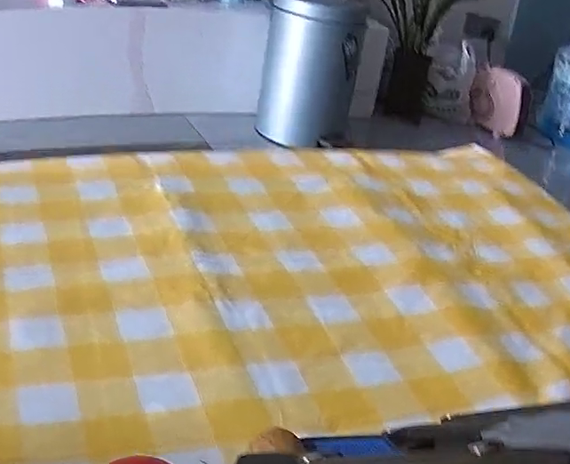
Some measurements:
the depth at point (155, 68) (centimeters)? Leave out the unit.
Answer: 173.9
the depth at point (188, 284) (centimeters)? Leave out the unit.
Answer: 42.2
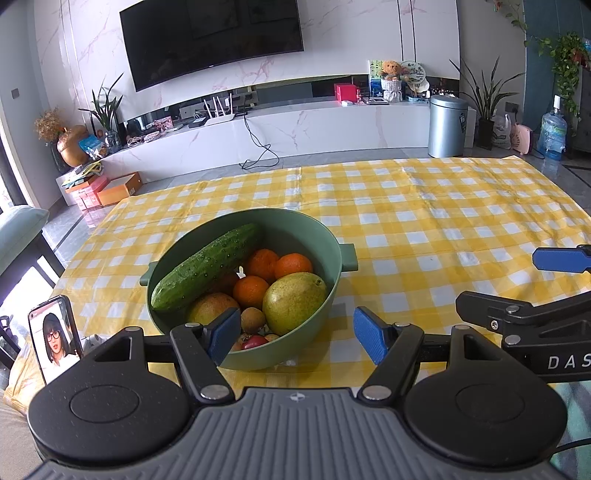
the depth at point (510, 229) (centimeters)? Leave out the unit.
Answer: 36.3
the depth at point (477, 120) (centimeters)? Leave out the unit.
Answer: 161.0
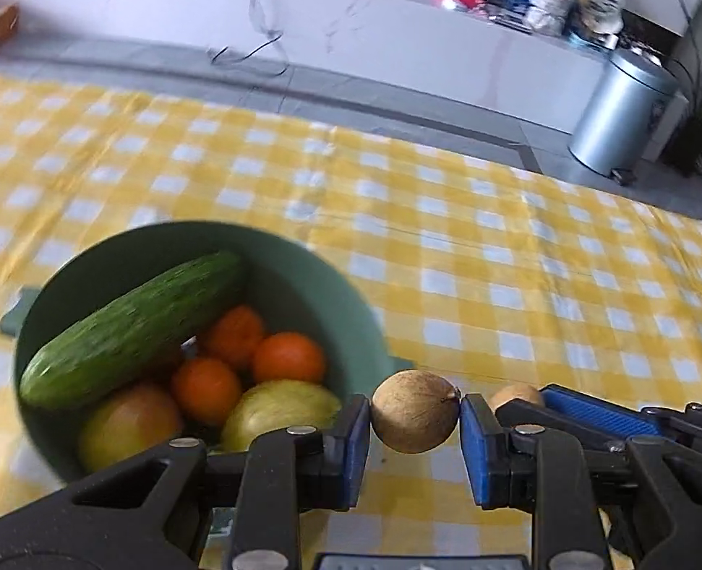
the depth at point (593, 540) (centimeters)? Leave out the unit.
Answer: 6.2
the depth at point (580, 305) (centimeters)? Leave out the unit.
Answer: 47.7
